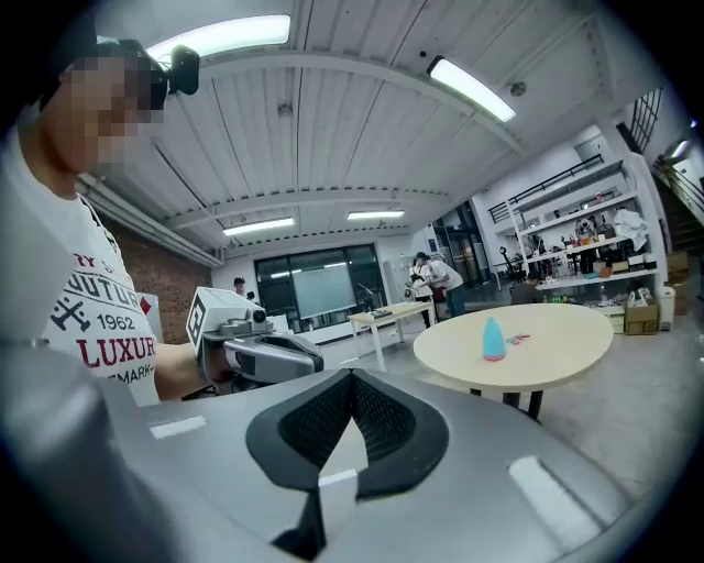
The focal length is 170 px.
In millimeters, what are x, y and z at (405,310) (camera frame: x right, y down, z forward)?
(678, 318, 2059)

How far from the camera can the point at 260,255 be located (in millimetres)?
4025

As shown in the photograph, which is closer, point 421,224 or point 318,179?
point 318,179

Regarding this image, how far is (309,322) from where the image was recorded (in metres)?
4.39

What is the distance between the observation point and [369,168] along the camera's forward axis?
2223 millimetres

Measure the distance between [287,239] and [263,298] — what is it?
1706 mm

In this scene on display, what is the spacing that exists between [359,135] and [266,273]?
12.597 feet

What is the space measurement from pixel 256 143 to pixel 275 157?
311 mm

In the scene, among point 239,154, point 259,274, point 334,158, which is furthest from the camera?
point 259,274

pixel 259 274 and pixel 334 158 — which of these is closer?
pixel 334 158

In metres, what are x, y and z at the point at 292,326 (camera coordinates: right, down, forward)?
(-1.616, 1.081, 4.255)

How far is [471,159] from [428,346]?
129.37 inches

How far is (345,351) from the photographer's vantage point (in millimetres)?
3387

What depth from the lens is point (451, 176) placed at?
102.42 inches

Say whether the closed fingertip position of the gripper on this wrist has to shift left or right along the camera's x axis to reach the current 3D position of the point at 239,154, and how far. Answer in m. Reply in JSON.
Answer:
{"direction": "left", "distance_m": 1.282}

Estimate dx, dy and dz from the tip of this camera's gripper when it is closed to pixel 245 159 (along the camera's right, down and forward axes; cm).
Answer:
(-125.6, -154.9, 138.8)

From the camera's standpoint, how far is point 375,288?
16.326 feet

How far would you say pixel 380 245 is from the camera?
15.932 feet

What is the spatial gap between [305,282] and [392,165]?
345.7 cm

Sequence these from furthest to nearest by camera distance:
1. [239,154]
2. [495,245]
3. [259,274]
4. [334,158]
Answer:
1. [495,245]
2. [259,274]
3. [334,158]
4. [239,154]

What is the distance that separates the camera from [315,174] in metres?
2.12

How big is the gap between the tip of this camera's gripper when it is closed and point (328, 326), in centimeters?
449.2

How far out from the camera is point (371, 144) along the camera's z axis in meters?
1.75

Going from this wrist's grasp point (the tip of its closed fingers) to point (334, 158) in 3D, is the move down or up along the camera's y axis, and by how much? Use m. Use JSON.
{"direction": "up", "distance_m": 1.757}

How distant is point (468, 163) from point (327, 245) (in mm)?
3805

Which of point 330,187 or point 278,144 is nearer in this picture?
point 278,144

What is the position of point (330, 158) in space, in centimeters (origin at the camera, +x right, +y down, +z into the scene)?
(-28.9, -168.9, 188.7)
